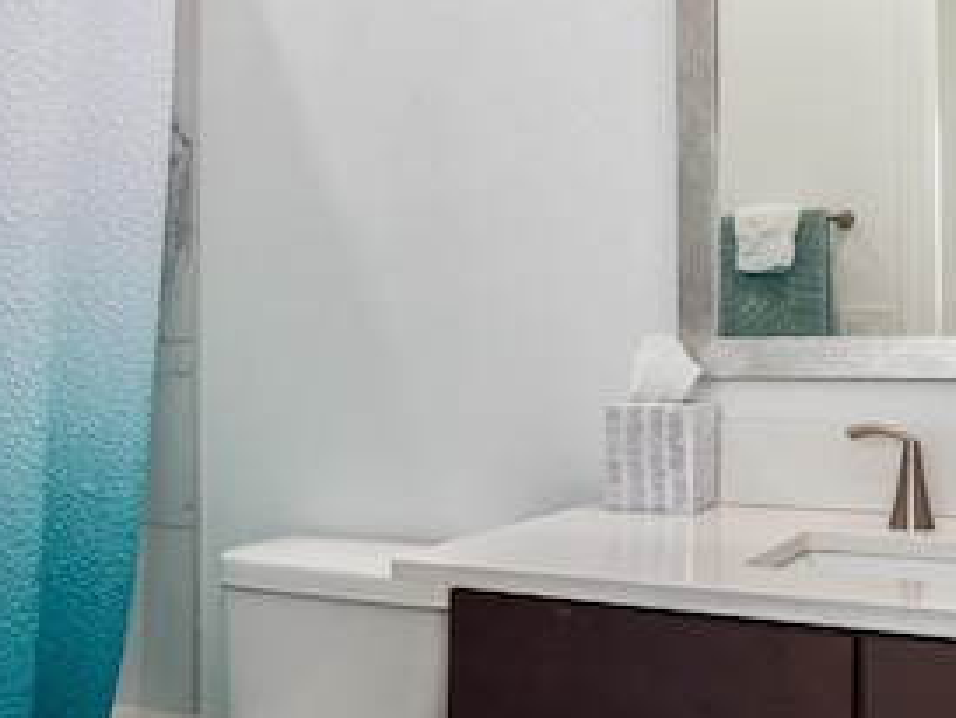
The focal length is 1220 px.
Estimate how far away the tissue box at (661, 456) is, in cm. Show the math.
Edge pixels: (604, 456), (718, 456)
True size ≈ 13.6 cm
Apparent size = 718 - 604 = 114 px
Distance = focal length · true size / apparent size = 1220 · 13.6 / 114 = 145.5 cm
